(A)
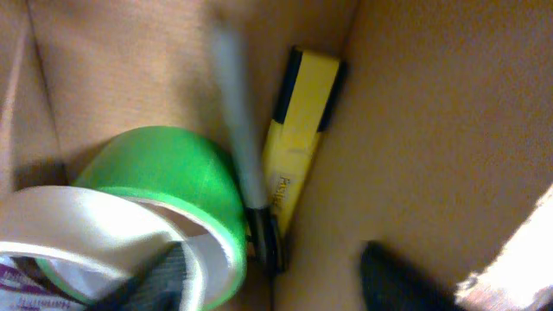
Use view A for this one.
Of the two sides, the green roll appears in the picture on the left.
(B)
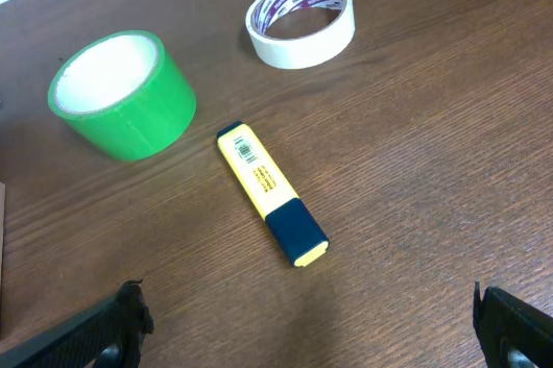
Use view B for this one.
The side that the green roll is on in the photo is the left.
